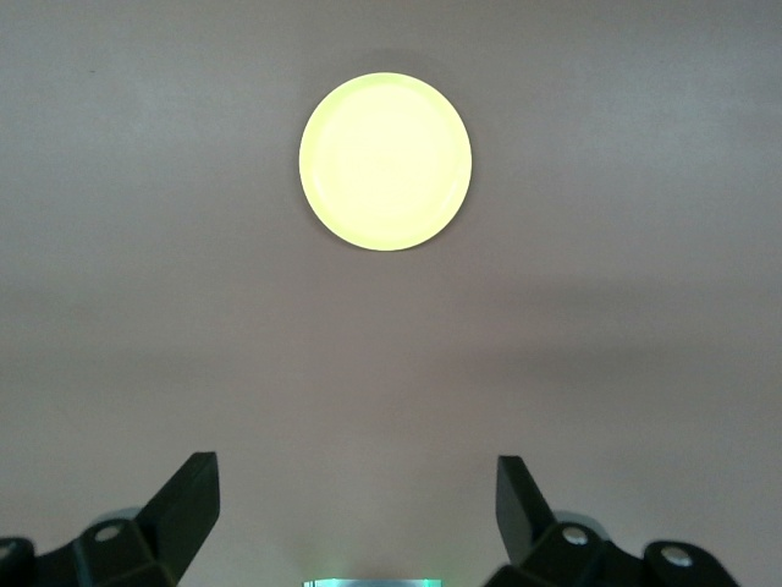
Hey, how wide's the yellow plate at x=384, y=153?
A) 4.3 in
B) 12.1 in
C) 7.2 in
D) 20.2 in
C) 7.2 in
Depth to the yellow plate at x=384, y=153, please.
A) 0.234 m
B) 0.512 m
B) 0.512 m
